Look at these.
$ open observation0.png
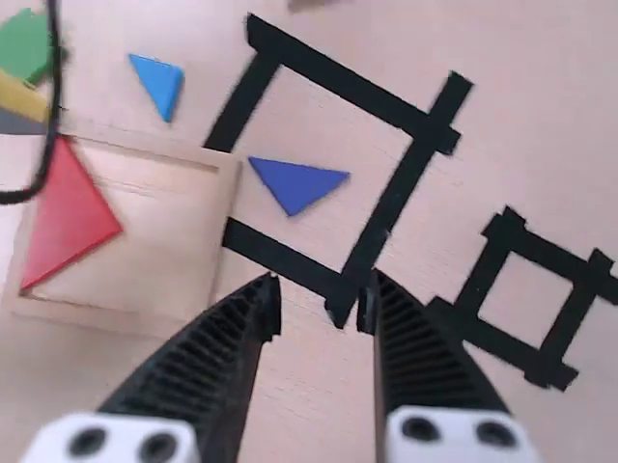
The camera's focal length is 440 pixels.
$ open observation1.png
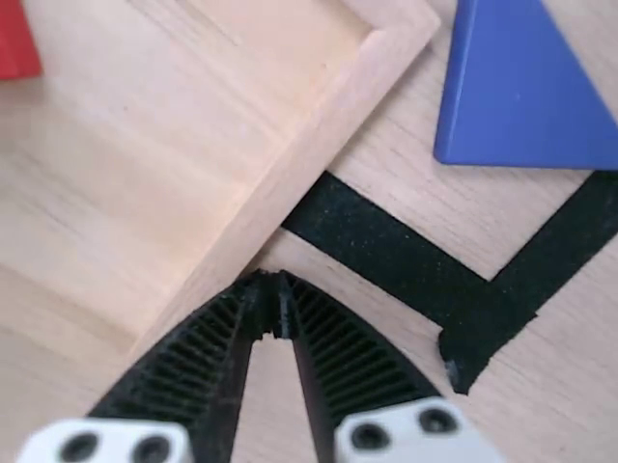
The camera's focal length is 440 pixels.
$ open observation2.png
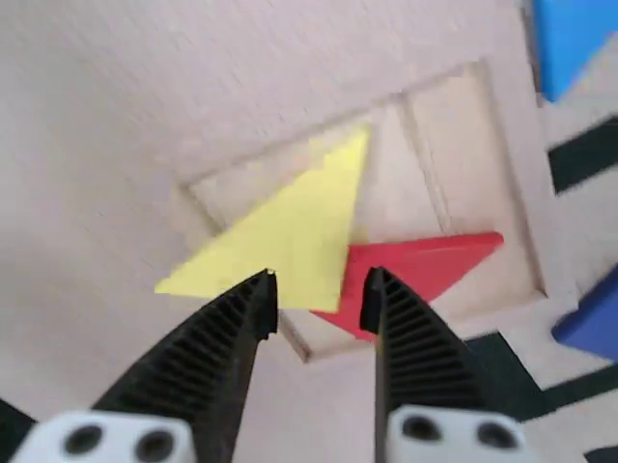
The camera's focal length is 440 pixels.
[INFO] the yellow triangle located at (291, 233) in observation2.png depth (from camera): 6.3 in
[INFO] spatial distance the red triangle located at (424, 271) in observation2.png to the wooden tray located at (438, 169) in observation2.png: 1.5 in
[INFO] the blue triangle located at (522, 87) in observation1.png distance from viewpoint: 3.7 in
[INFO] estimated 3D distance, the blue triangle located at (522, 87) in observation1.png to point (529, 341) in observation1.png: 3.0 in
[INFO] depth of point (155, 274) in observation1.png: 4.7 in
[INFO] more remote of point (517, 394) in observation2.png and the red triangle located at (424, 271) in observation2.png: point (517, 394) in observation2.png
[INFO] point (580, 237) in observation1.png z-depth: 4.6 in
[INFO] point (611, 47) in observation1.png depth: 3.9 in
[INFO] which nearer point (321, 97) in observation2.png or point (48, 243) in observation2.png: point (321, 97) in observation2.png
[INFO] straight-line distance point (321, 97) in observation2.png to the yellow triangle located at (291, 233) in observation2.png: 1.9 in
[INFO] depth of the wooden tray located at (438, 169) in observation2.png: 5.8 in
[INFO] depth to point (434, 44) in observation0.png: 11.5 in
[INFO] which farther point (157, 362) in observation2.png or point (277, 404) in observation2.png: point (277, 404) in observation2.png
